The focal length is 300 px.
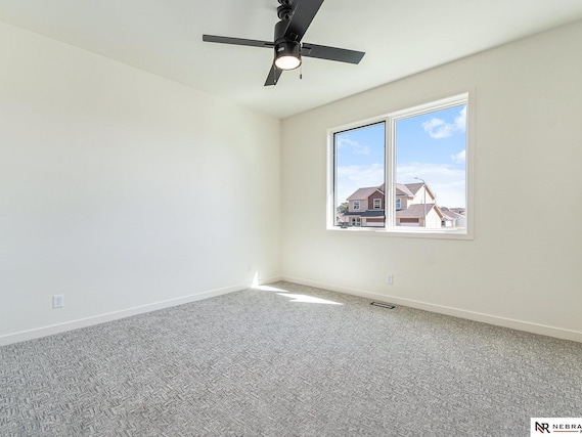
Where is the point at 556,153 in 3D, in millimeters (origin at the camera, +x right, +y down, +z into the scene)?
(2317, -572, 2708)

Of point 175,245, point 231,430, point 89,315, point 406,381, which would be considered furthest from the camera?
point 175,245

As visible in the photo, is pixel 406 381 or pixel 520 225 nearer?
pixel 406 381

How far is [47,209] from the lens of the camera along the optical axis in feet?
8.55

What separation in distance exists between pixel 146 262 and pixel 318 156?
2.79 m

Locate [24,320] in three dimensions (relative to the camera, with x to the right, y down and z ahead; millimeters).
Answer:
(-2349, 899, 2486)

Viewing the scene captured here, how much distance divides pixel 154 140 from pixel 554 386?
4.05 meters

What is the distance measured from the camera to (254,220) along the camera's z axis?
179 inches

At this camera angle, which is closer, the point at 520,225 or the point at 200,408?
the point at 200,408

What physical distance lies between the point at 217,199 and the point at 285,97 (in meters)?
1.67

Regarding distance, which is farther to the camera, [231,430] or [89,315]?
[89,315]

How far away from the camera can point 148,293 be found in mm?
3310

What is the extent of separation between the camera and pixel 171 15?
237 centimetres

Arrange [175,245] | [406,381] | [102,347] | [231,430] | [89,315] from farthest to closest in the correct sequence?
[175,245]
[89,315]
[102,347]
[406,381]
[231,430]

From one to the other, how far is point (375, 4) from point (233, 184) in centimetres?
270

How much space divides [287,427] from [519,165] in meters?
2.98

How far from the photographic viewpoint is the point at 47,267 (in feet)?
8.56

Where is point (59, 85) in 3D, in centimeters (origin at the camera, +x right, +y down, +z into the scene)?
(-217, -125, 267)

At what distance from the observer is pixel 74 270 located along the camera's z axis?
276cm

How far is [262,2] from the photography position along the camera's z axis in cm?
224

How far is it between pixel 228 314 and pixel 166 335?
2.42ft

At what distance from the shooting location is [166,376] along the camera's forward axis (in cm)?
198

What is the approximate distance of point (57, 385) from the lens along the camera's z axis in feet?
6.05
